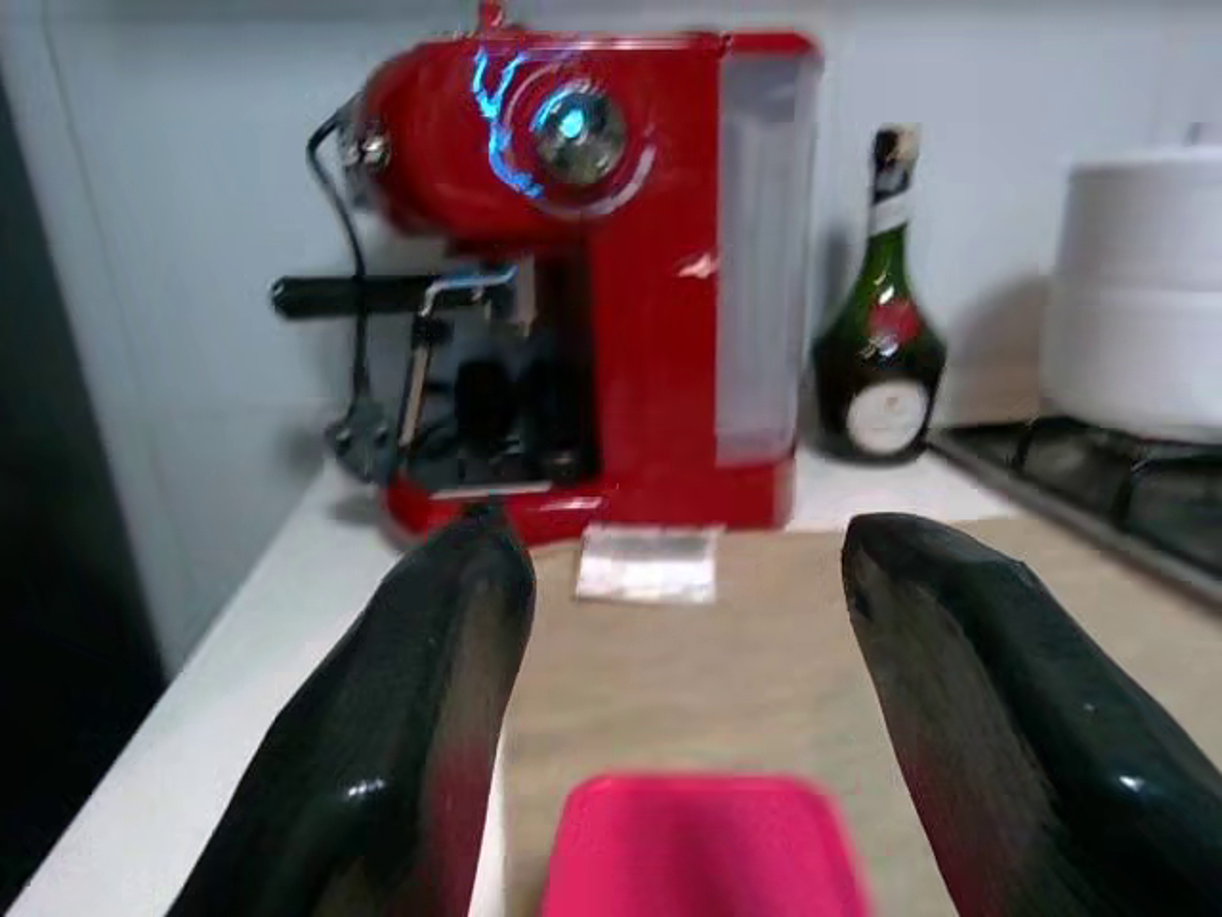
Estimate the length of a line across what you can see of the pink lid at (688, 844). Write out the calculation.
Actual span ≈ 6.3 cm
Edges: (554, 844), (852, 844)
Span in pixels = 852 - 554 = 298 px
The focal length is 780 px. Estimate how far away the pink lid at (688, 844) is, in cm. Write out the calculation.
Distance from the camera = focal length × actual span / span in pixels = 780 × 6.3 / 298 = 16.5 cm
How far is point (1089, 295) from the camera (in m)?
0.503
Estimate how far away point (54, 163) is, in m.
0.535
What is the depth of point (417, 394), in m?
0.430
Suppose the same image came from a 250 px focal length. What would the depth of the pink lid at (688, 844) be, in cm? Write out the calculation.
Distance from the camera = focal length × actual span / span in pixels = 250 × 6.3 / 298 = 5.3 cm
